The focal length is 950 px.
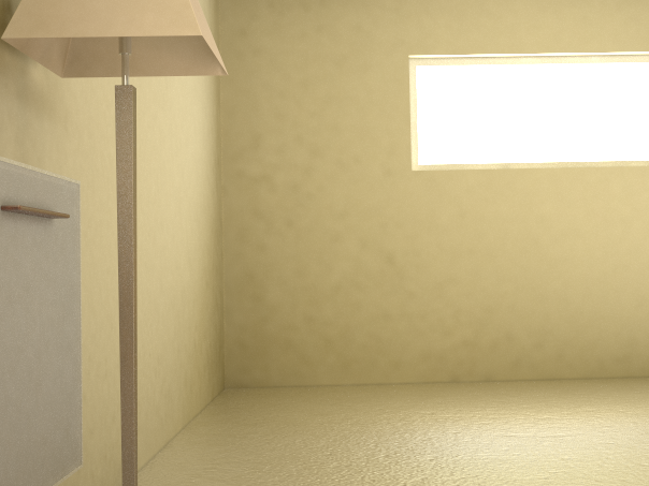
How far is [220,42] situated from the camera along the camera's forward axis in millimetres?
6923

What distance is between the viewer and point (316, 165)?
688 centimetres

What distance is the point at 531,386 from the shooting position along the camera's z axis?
6.46m

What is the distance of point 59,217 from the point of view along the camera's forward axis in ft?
5.61

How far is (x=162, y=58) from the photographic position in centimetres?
288

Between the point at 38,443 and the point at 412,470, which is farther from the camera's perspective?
the point at 412,470

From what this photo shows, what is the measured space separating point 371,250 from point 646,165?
2132 mm

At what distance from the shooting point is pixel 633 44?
6833mm

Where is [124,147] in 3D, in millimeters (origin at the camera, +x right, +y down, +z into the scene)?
(-543, -260, 2623)

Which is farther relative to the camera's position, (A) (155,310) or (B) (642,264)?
(B) (642,264)

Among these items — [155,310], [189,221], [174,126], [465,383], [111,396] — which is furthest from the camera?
[465,383]

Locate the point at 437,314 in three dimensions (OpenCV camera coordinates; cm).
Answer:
(82, 52, 683)

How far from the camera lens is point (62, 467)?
1791 millimetres

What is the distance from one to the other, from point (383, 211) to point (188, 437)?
2.53 meters

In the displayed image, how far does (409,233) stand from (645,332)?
6.06 feet

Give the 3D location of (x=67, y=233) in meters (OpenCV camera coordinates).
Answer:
(-0.49, -0.02, 1.84)

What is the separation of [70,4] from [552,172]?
4955mm

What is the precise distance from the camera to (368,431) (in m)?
4.91

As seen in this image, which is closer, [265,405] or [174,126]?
[174,126]

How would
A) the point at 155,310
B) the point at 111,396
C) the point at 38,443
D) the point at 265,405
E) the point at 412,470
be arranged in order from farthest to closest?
1. the point at 265,405
2. the point at 155,310
3. the point at 412,470
4. the point at 111,396
5. the point at 38,443

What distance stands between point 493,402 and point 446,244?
1.44m

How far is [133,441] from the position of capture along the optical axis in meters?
2.61

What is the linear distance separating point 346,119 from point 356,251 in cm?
96
